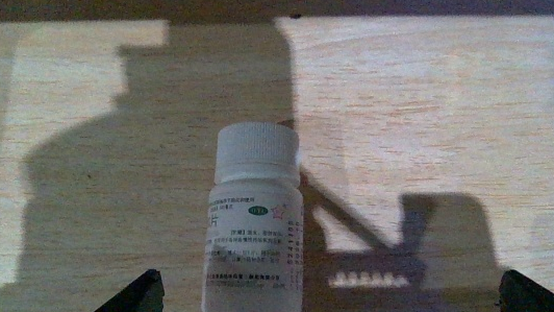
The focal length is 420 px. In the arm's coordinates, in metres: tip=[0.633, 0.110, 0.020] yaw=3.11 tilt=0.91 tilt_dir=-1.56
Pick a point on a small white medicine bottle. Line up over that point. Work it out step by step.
Small white medicine bottle: pixel (254, 224)
Where the gripper would land: (323, 306)
Error right in the image ~ -0.021 m
Error up in the image ~ 0.018 m
Image right, in the arm's axes = (cos(yaw), sin(yaw)) = (cos(3.11), sin(3.11)) = (-1.000, 0.032)
Image up, in the arm's axes = (-sin(yaw), cos(yaw)) = (-0.032, -1.000)
Move = error right * image right + error up * image up = -0.021 * (-1.000, 0.032) + 0.018 * (-0.032, -1.000) = (0.020, -0.019) m
Target = tip + move = (0.633, 0.110) + (0.020, -0.019) = (0.653, 0.091) m
Distance to move = sqrt(0.020**2 + (-0.019)**2) = 0.028 m
Lined up already (within 0.02 m)? 0.028 >= 0.02, so no
